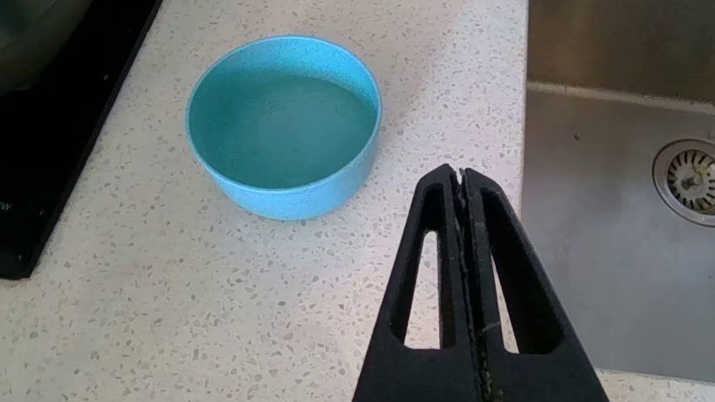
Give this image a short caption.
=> Gripper near a kitchen counter and sink
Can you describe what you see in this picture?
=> A blue bowl sits on a speckled light countertop between a black surface on the left and a metal sink on the right, with my black gripper fingers in the foreground.
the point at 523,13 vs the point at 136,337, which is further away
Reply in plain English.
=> That would be the point at 523,13.
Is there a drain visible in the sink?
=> Yes, a round drain is visible in the sink.
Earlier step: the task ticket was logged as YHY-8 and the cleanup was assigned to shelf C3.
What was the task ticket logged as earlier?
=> The task ticket was logged as YHY-8.
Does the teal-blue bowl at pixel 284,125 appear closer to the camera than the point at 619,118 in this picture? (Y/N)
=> Y.
